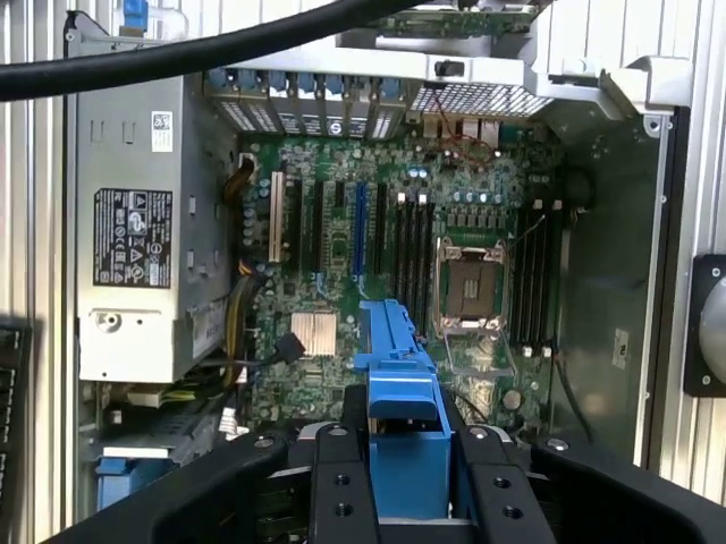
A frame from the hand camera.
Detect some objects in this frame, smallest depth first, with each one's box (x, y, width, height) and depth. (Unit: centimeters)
- green motherboard: [371, 6, 167, 33], 40.1 cm
- black RAM slot: [285, 179, 19, 93], 44.0 cm
- black RAM slot: [373, 184, 15, 90], 44.0 cm
- black RAM slot: [311, 180, 13, 93], 44.2 cm
- black RAM slot: [399, 202, 16, 107], 44.7 cm
- black RAM slot: [407, 205, 17, 113], 44.7 cm
- black RAM slot: [414, 204, 20, 131], 45.0 cm
- green motherboard: [242, 126, 321, 304], 45.1 cm
- black RAM slot: [530, 214, 19, 132], 45.5 cm
- CPU socket: [433, 237, 76, 98], 45.6 cm
- black RAM slot: [523, 211, 18, 135], 45.6 cm
- black RAM slot: [510, 210, 19, 136], 45.8 cm

